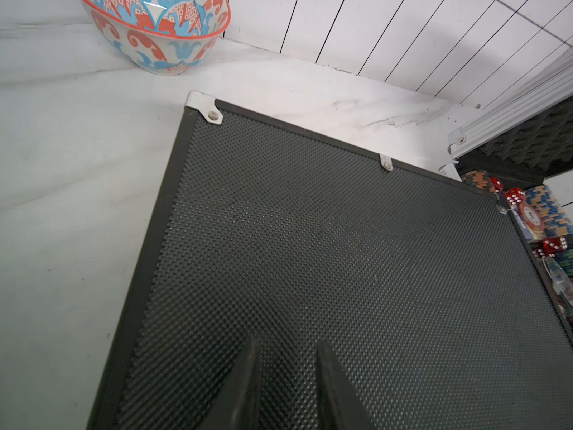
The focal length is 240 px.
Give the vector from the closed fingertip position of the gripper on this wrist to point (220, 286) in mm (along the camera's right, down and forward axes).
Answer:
(-24, -22, 8)

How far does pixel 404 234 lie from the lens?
0.165 meters

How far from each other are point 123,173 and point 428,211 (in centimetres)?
22.1

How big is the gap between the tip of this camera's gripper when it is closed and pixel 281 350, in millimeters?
9

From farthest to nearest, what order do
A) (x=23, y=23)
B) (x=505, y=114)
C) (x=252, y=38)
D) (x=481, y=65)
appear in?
(x=481, y=65), (x=252, y=38), (x=505, y=114), (x=23, y=23)

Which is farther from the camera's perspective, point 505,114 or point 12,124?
point 505,114

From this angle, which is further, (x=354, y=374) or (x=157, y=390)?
(x=354, y=374)

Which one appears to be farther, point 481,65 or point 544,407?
point 481,65

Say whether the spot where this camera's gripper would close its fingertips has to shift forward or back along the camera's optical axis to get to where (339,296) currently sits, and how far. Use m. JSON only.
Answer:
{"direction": "forward", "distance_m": 0.030}

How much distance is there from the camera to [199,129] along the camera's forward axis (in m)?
0.133

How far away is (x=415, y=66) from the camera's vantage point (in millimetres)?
410

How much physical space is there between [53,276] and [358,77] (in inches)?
15.57

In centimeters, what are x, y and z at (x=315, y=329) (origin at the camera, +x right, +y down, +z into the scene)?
(1.3, 5.0, 11.2)

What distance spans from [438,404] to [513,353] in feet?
0.260

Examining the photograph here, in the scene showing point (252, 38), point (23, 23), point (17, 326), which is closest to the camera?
point (17, 326)

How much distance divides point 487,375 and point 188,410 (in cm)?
16.3

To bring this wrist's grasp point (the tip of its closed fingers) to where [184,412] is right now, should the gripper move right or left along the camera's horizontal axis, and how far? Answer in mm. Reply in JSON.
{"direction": "left", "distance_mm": 31}

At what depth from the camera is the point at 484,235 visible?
0.674ft

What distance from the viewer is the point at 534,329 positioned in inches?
7.09

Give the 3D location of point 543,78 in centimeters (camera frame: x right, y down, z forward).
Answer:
(22.9, -11.5, 22.7)

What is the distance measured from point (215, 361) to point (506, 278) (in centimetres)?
22.0

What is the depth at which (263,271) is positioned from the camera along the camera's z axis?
114mm

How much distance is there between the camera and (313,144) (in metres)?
0.167

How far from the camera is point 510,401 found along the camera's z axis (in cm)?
14.3

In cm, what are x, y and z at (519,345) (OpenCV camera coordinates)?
(15.2, 8.1, 16.6)

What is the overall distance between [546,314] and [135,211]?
0.309 metres

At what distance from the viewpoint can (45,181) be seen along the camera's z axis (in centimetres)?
13.8
